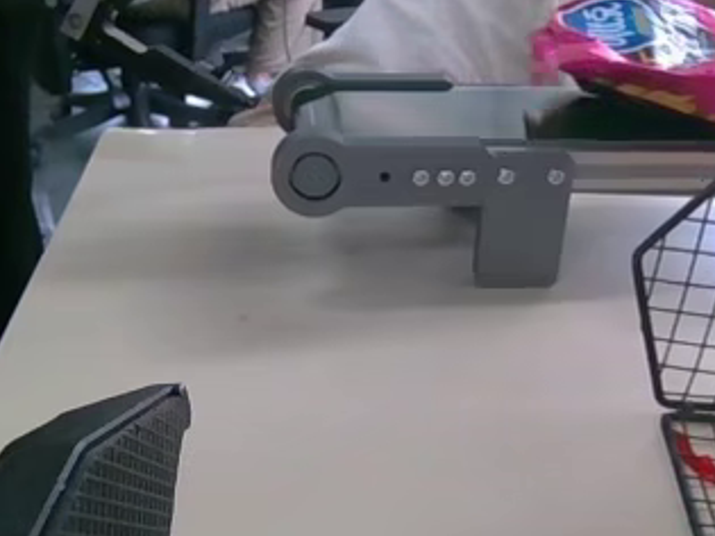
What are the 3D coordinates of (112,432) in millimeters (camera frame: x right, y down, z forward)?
(-22, 15, 80)

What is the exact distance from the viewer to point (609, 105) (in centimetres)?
47.5

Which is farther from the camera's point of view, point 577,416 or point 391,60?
point 391,60

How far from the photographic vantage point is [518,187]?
426mm

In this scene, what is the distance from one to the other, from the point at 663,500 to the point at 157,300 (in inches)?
9.62

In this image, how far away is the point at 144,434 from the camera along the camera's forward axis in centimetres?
8.6

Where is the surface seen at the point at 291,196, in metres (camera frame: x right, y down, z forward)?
(-0.029, -0.031, 0.412)

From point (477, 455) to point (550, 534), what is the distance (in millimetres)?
47

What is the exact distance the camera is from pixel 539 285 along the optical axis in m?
0.448

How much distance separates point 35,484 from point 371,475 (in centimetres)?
25.7

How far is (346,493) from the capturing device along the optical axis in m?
0.312

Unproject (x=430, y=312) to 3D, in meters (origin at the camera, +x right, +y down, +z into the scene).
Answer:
(0.035, 0.021, 0.423)

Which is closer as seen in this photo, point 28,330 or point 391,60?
point 28,330

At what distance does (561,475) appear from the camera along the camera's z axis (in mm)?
321

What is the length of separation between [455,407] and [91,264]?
205mm

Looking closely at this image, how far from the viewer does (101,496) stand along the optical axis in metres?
0.074

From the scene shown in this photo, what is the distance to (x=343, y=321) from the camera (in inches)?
16.34

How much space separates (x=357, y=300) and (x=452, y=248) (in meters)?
0.076

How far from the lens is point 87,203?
1.704ft

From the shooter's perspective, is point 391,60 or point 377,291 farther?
point 391,60
